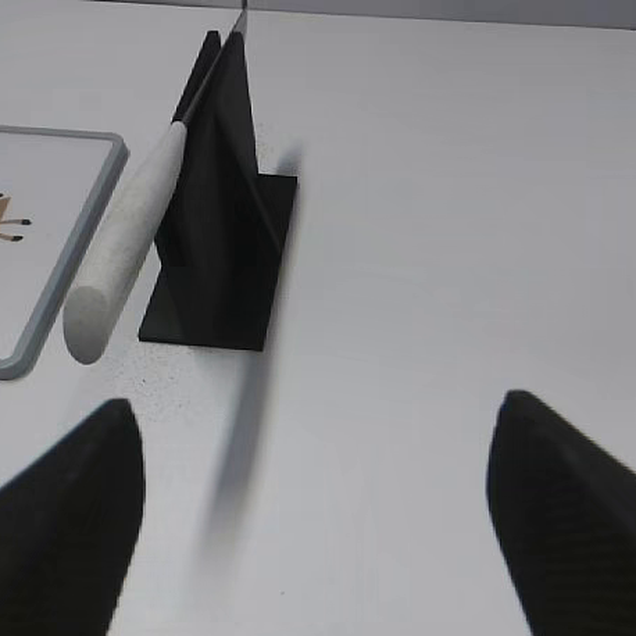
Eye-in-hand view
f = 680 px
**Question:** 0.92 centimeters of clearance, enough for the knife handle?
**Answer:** No.

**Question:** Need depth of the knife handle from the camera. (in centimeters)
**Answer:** Roughly 28 centimeters.

